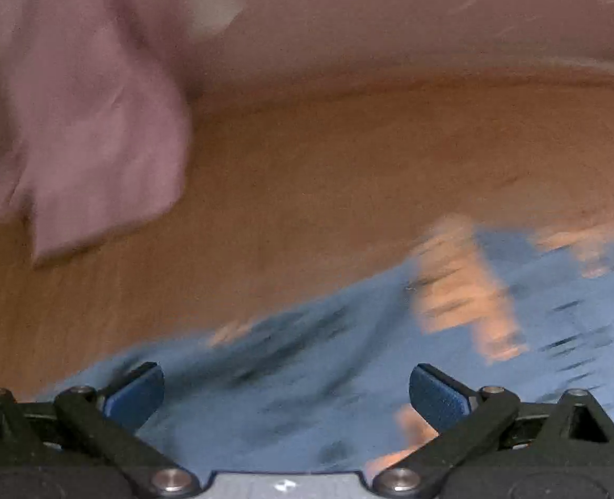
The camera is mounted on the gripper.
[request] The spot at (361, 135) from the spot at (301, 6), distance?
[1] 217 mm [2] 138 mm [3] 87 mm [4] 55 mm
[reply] [1] 217 mm
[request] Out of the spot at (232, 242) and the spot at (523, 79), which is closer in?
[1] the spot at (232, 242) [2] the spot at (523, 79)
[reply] [1] the spot at (232, 242)
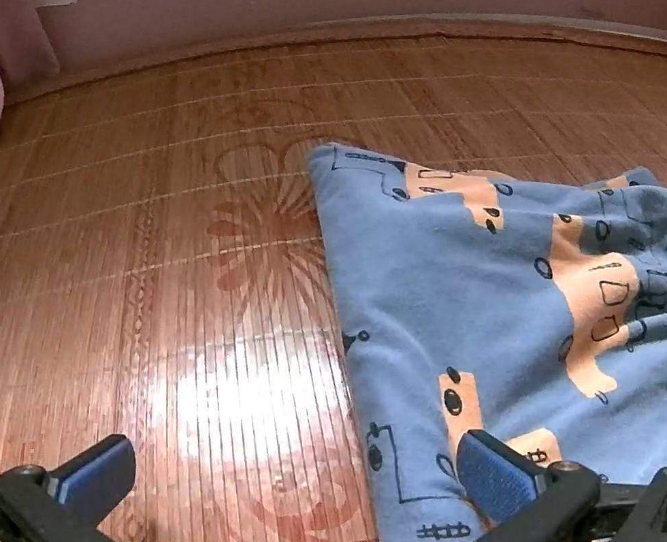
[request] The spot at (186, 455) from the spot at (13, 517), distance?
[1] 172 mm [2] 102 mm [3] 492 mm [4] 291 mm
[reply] [2] 102 mm
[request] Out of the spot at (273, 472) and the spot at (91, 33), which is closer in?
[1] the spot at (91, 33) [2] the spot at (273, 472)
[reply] [2] the spot at (273, 472)
